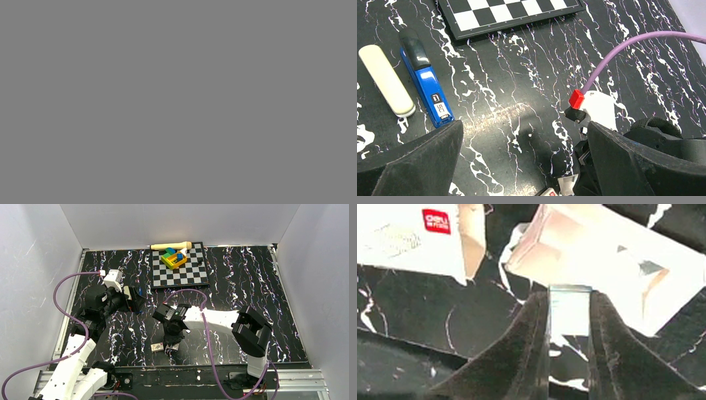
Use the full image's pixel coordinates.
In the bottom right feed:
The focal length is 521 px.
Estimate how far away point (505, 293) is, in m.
0.193
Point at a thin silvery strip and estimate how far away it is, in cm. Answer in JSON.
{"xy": [570, 311], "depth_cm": 15.5}
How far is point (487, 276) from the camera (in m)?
0.188
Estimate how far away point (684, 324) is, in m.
0.186
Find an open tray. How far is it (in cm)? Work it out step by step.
Pixel: (608, 253)
Edge pixels: (528, 224), (688, 301)
Span in the image = sqrt((688 - 528)^2 + (301 - 224)^2) = 178 px
True span: about 5.6 cm
Distance = focal length * true span / span in the image = 521 * 5.6 / 178 = 16.4 cm
